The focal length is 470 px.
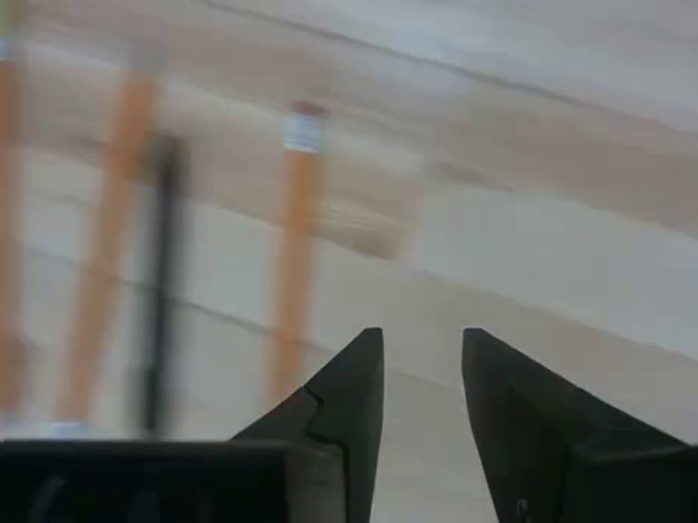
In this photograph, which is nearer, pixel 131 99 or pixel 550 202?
pixel 550 202

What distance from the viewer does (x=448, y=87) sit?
0.583 ft

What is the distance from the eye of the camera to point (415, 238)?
18.8cm

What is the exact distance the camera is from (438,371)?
7.63 inches

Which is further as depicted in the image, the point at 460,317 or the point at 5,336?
the point at 5,336

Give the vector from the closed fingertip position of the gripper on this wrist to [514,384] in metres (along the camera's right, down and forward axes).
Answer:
(0.009, 0.001, -0.033)

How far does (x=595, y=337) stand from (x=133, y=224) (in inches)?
7.80

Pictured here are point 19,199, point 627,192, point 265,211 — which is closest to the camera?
point 627,192

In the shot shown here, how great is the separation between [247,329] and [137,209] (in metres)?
0.070

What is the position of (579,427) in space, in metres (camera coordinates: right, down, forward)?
(0.031, 0.022, 0.060)

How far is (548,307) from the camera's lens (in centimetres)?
18.1

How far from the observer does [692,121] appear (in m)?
0.162

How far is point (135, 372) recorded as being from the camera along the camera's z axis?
0.222m

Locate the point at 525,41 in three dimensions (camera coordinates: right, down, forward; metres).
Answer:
(0.065, -0.081, 0.170)

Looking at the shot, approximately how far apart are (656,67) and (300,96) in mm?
132

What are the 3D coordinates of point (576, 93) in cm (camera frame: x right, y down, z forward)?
(8.4, -6.2, 16.9)

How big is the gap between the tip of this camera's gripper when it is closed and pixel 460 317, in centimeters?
8.5

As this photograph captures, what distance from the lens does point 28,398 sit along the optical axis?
0.235 metres

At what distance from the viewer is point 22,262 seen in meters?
0.225

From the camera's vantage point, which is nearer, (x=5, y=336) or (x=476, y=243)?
(x=476, y=243)

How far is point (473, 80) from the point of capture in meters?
0.176

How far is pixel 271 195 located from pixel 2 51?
0.436 ft

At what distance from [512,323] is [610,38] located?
0.111 meters

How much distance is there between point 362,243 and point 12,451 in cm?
16.1

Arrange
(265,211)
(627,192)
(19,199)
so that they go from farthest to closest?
(19,199) > (265,211) > (627,192)

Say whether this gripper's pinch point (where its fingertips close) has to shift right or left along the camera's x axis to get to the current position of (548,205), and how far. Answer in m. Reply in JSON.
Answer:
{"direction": "right", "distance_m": 0.059}

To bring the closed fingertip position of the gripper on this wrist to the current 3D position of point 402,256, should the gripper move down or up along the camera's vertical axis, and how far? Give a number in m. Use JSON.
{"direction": "up", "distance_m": 0.021}
